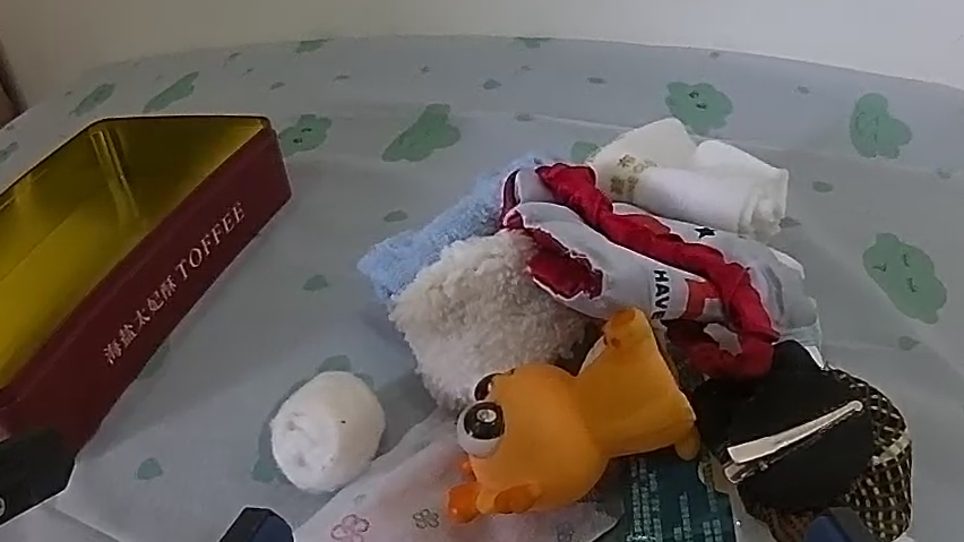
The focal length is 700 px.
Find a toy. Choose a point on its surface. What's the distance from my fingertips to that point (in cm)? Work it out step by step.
Where the fingertips would meet: pixel (555, 516), depth ≈ 12.9 cm
Toy: pixel (542, 430), depth ≈ 20.0 cm
Ahead = object depth - fingertip depth = 20.0 - 12.9 = 7.1 cm
Right of the fingertips ≈ -0.3 cm
Down from the fingertips ≈ -0.6 cm
Distance = sqrt(ahead^2 + right^2 + down^2) = sqrt(7.1^2 + (-0.3)^2 + (-0.6)^2) = 7.1 cm
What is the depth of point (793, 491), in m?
0.181
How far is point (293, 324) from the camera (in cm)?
31.7
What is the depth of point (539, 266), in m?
0.237
